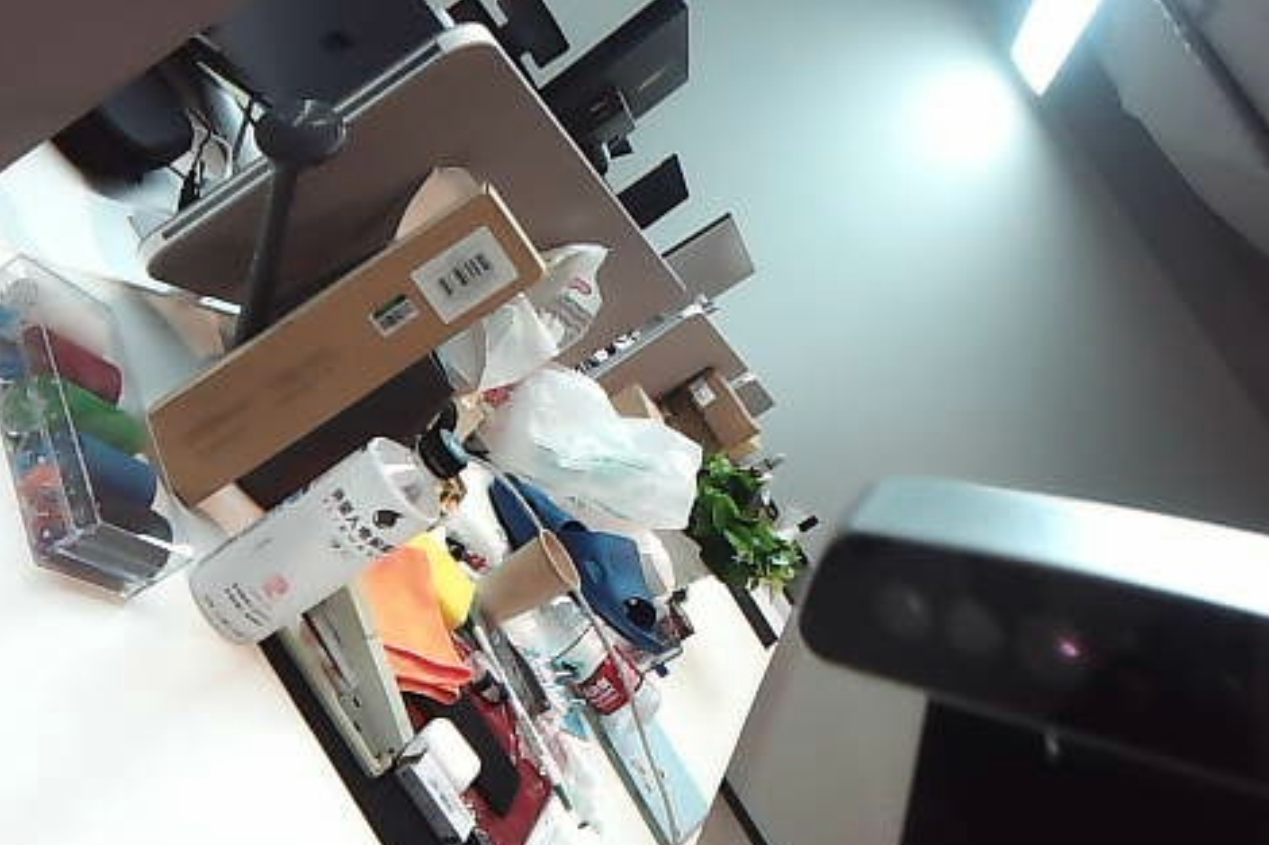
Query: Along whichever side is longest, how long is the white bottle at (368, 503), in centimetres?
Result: 19.3 centimetres
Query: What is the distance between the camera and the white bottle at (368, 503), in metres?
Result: 0.752 metres
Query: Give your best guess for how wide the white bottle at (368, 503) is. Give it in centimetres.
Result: 6.0 centimetres
